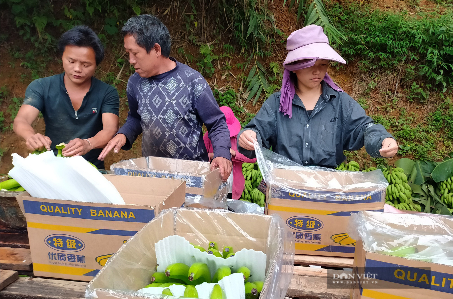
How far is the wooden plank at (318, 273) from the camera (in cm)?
125.1
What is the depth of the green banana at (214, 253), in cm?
97.9
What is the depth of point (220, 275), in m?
0.89
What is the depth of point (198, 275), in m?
0.89
